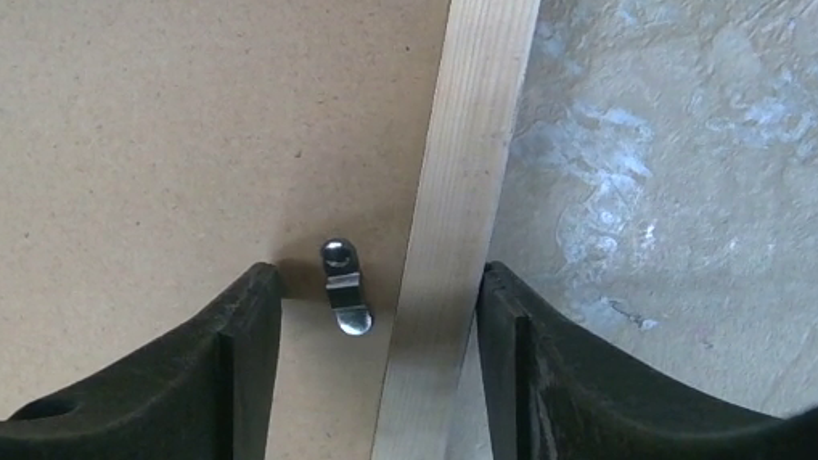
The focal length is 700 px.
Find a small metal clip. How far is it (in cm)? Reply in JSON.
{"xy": [336, 250], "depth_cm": 15.4}
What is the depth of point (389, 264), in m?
0.15
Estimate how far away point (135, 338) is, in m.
0.17
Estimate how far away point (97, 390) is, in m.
0.08
